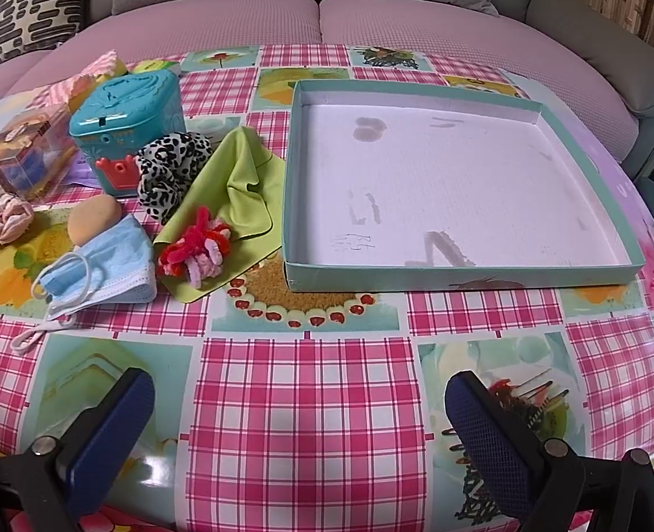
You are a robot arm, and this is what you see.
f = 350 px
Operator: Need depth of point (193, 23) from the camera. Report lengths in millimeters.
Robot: 568
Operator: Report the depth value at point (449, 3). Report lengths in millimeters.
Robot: 715
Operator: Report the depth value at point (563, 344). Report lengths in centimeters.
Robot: 19.8
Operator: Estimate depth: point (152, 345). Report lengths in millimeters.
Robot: 188
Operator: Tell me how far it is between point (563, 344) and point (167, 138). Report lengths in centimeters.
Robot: 31.0
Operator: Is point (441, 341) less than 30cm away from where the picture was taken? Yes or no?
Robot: yes
